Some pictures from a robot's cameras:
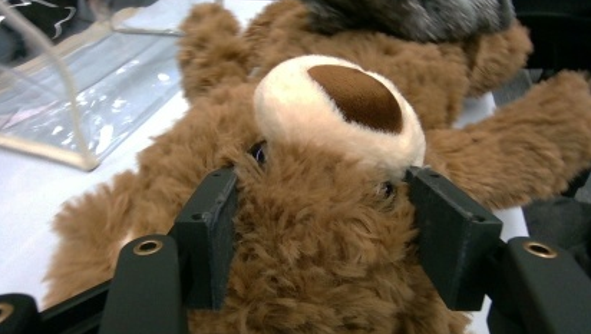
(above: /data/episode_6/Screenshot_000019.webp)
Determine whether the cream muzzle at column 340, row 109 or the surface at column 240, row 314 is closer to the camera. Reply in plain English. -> It looks like the surface at column 240, row 314 is nearer.
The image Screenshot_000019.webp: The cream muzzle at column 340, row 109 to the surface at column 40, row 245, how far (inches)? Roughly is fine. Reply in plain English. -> Around 9 in, point to point.
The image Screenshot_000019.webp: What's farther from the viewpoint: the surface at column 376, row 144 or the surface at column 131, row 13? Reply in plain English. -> The surface at column 131, row 13 is more distant.
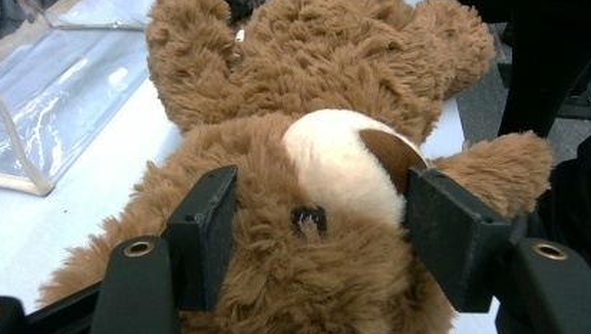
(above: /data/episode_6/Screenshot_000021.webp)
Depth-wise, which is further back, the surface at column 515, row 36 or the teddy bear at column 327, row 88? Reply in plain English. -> The surface at column 515, row 36 is the farther one.
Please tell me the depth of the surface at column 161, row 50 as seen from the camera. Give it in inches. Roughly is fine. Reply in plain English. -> About 8 in.
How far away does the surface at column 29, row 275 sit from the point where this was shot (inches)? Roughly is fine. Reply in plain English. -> It's roughly 8 in from the lens.
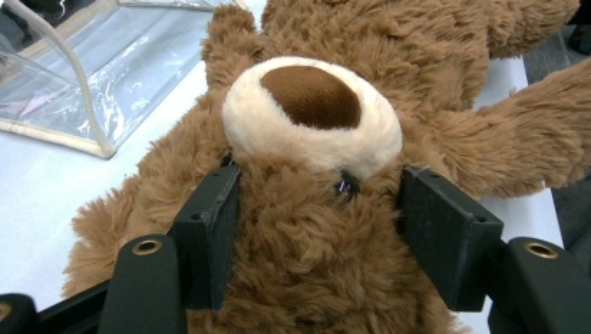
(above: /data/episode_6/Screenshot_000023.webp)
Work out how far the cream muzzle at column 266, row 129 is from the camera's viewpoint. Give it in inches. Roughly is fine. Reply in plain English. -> 4 in or so.
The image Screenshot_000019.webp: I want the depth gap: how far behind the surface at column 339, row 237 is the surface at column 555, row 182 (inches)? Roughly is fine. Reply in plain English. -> Looks like 2 in.
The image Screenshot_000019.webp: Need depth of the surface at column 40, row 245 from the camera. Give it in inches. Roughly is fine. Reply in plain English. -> Roughly 8 in.
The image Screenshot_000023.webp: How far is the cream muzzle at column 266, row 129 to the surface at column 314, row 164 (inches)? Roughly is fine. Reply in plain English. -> Best guess: 1 in.
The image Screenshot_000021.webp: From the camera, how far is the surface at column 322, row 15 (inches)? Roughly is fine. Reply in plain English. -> I'd say 7 in.
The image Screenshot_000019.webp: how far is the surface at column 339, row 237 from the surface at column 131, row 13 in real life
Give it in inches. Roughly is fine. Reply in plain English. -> Best guess: 21 in.
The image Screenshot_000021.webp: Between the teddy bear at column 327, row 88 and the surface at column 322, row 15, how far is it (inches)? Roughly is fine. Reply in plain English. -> I get 2 in.
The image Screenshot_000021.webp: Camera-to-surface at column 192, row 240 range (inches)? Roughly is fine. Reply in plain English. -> About 3 in.
